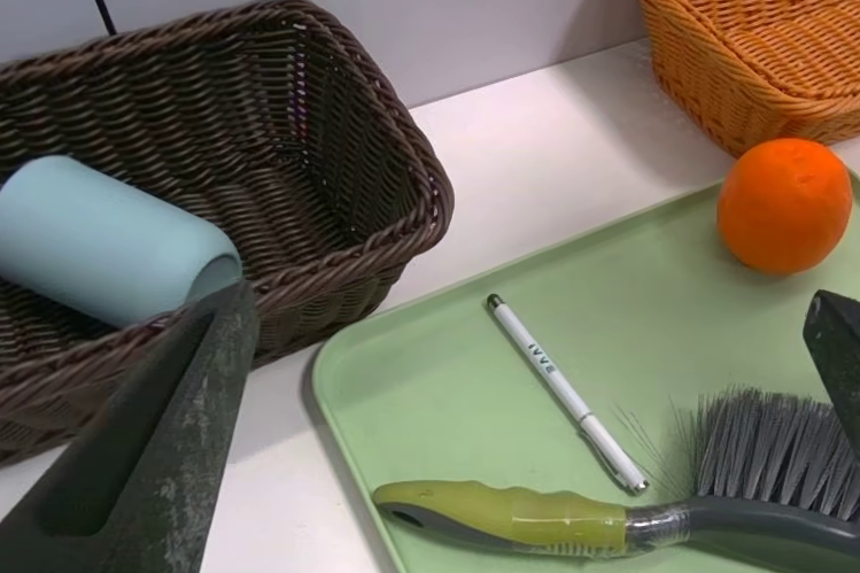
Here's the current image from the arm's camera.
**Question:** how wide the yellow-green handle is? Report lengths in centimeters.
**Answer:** 2.5 cm.

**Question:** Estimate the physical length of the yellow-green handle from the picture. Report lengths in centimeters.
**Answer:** 11.4 cm.

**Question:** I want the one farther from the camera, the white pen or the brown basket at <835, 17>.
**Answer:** The brown basket.

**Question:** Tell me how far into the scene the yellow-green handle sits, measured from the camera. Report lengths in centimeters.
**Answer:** 33.1 cm.

